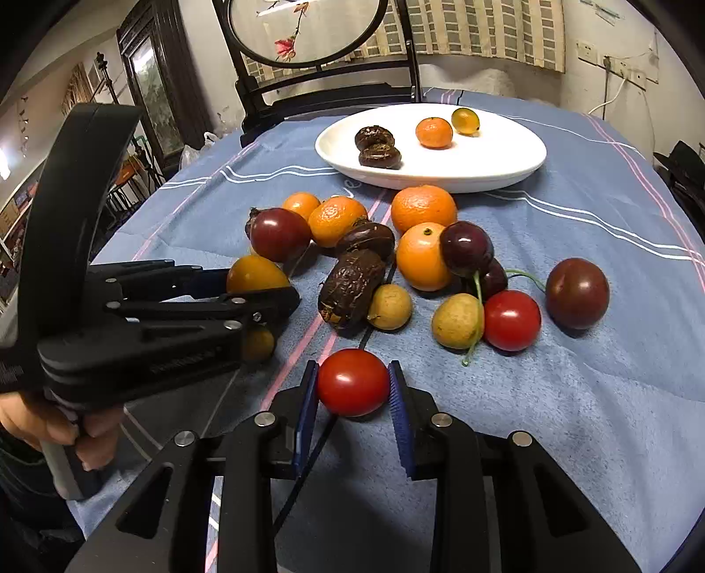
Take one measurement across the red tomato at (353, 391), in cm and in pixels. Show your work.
True size ≈ 2.9 cm
Endpoints: (353, 348), (353, 416)
Size in pixels = 416 - 348 = 68 px
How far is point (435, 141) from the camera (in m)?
0.25
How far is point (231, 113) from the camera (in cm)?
119.1
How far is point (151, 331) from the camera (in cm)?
7.7
